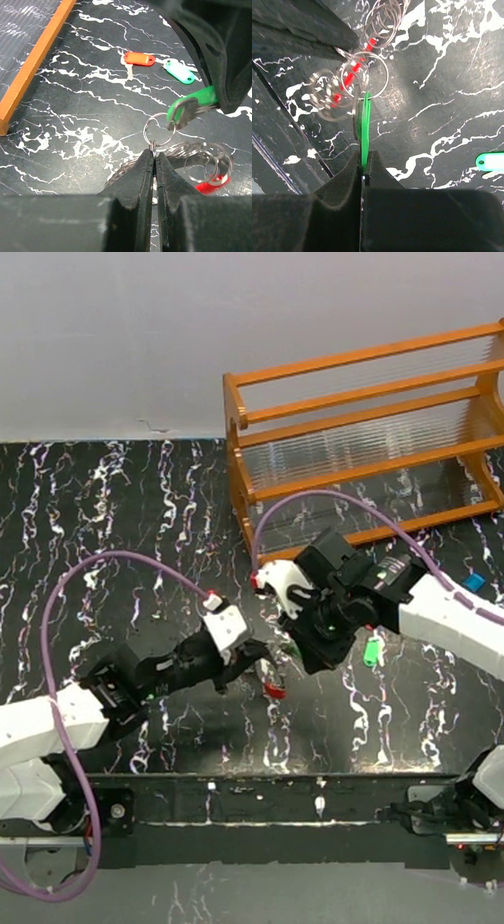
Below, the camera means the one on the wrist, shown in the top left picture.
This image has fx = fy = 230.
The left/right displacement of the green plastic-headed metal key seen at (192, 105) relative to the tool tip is 2.4 cm right.
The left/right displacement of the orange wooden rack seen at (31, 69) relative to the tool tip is 17.9 cm left.
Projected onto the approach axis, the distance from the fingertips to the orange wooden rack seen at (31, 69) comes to 19.0 cm.
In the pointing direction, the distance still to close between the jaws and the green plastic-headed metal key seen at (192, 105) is 2.0 cm.
